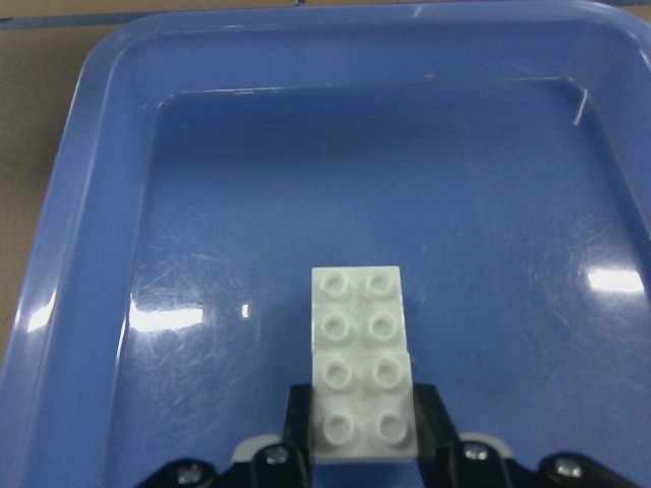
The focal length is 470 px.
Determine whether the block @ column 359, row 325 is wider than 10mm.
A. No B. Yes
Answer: B. Yes
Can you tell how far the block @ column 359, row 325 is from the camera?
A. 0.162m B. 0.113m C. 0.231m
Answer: A. 0.162m
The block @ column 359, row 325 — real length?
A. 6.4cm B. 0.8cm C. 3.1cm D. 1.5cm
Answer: A. 6.4cm
